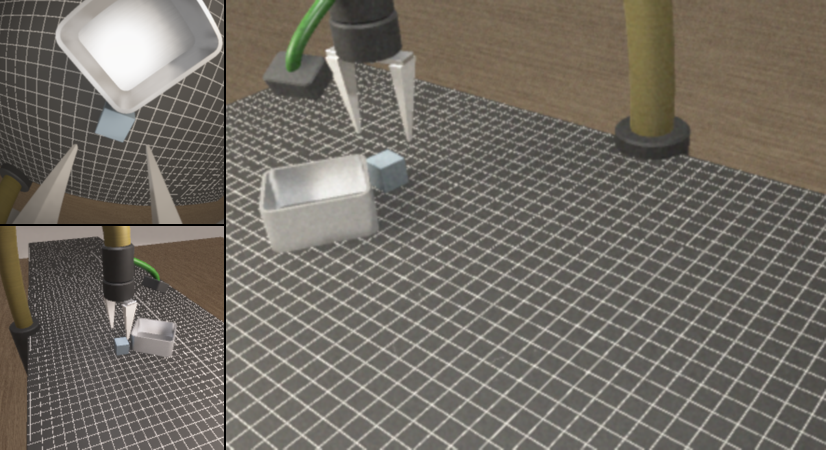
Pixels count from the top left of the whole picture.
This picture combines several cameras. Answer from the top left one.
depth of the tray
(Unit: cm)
about 13.6 centimetres
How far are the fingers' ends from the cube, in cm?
about 2.7 centimetres
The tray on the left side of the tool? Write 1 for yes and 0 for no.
0
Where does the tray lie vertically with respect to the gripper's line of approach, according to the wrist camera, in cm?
up by 8.6 centimetres
